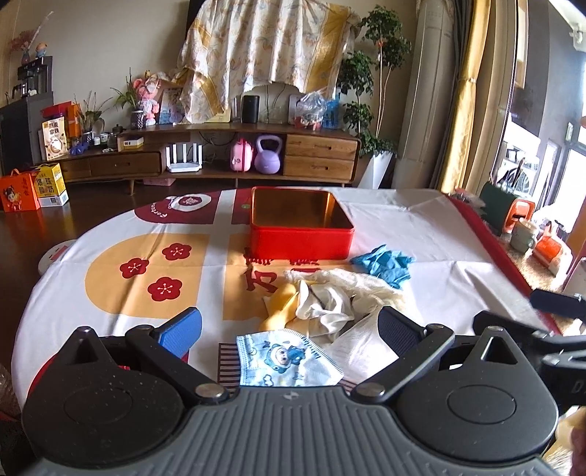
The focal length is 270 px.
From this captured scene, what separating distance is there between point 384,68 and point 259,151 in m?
1.117

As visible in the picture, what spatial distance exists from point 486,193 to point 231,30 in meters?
1.789

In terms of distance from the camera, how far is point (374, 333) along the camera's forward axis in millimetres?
306

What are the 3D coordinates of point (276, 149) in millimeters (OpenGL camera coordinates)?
(-90, 636, -1781)

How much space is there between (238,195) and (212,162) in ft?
4.633

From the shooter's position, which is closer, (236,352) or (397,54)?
(236,352)

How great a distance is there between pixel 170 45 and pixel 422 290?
83.49 inches

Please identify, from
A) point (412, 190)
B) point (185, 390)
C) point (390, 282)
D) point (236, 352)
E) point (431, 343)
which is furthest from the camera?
point (412, 190)

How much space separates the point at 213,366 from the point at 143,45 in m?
2.195

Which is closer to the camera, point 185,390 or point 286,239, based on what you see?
point 185,390

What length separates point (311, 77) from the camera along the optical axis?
66.97 inches

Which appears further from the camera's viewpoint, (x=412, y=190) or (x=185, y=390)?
(x=412, y=190)

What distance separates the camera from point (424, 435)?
0.041 metres

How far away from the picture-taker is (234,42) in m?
1.484

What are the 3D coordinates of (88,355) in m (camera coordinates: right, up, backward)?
(-0.070, -0.039, -0.071)

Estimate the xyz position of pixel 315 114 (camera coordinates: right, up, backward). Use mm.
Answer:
(179, 893, -1739)

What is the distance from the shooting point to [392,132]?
1.912m

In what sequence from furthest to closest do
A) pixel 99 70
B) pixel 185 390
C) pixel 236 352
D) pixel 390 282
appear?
pixel 99 70 → pixel 390 282 → pixel 236 352 → pixel 185 390

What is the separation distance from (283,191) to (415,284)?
34.0 cm

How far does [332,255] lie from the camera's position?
0.486m

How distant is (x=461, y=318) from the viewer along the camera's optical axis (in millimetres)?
379

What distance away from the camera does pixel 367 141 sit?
1767 mm

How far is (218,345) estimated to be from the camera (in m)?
0.311
